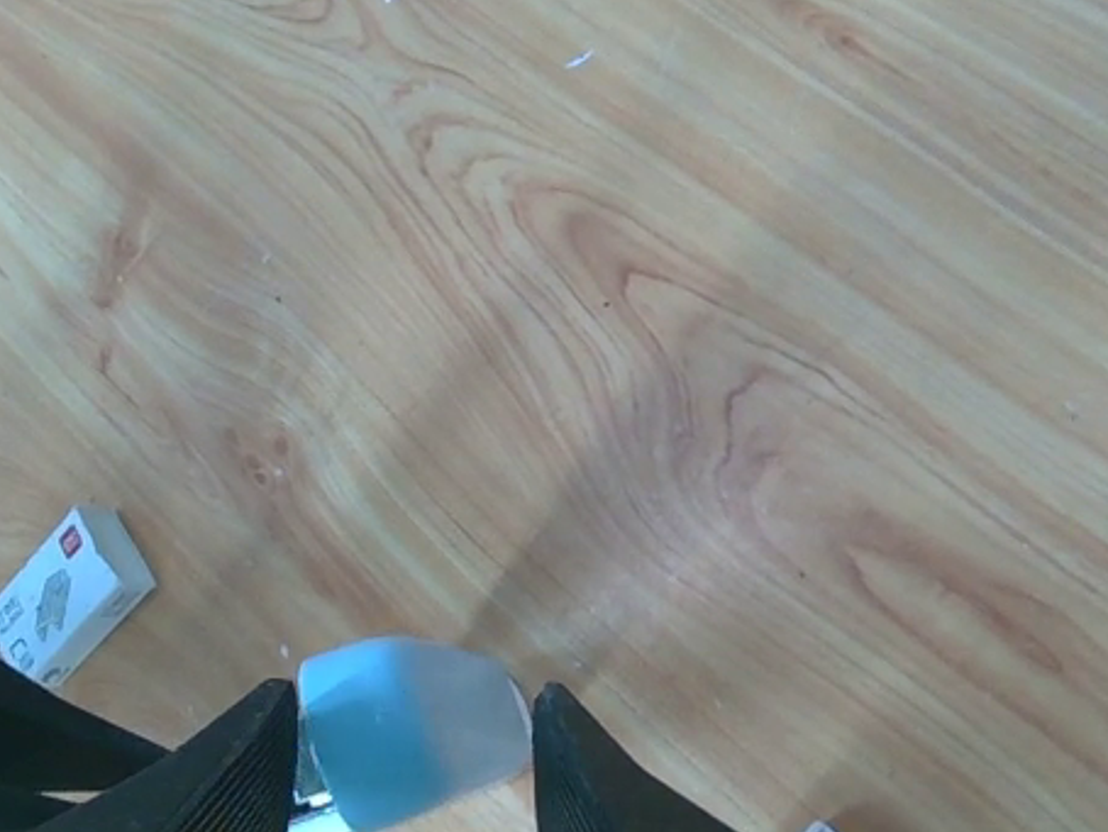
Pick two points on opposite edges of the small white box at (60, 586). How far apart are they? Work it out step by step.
Real size: about 3.3 cm
Edge pixels: (32, 559), (108, 632)
Size in the image = sqrt((108 - 32)^2 + (632 - 559)^2) = 105 px
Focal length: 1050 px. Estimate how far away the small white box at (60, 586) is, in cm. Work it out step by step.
Distance from the camera = focal length * real size / size in the image = 1050 * 3.3 / 105 = 33.0 cm
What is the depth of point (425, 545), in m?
0.278
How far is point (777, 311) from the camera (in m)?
0.236
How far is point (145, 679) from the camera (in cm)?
32.6
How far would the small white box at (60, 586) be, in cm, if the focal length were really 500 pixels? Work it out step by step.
Distance from the camera = focal length * real size / size in the image = 500 * 3.3 / 105 = 15.7 cm
